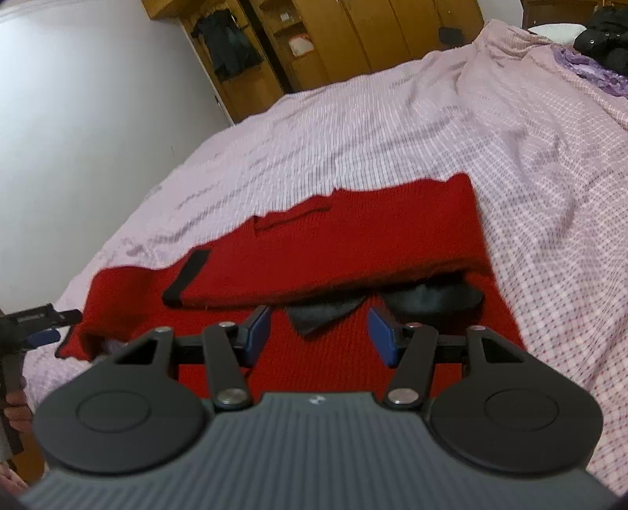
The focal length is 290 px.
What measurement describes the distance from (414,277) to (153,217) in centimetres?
80.0

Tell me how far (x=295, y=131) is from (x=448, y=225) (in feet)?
2.307

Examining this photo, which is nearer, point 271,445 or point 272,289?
point 271,445

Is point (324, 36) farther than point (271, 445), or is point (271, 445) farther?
point (324, 36)

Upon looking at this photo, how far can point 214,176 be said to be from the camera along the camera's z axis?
79.2 centimetres

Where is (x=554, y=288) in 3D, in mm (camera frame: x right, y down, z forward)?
(171, 30, 162)

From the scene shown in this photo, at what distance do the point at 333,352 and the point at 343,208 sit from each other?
0.698ft

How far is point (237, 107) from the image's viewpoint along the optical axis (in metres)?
3.255

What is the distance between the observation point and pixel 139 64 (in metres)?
2.050

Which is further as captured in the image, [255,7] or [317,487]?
[255,7]

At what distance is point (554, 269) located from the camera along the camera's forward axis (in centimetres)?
17.4

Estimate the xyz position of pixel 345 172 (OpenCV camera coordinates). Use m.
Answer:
(0.039, -0.122, 0.462)

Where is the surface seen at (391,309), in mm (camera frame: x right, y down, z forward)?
(56, 50, 226)

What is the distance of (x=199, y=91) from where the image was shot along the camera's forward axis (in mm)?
2915

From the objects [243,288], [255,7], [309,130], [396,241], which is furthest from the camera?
[255,7]

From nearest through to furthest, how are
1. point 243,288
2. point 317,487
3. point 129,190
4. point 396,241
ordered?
point 317,487
point 396,241
point 243,288
point 129,190

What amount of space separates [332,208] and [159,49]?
335.5 cm

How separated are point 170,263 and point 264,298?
0.954 ft

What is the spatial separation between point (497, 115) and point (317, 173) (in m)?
0.354

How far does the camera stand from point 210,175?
0.811 m

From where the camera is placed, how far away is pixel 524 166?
0.289 metres

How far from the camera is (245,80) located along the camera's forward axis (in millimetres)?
2975

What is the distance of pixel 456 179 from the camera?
0.993ft
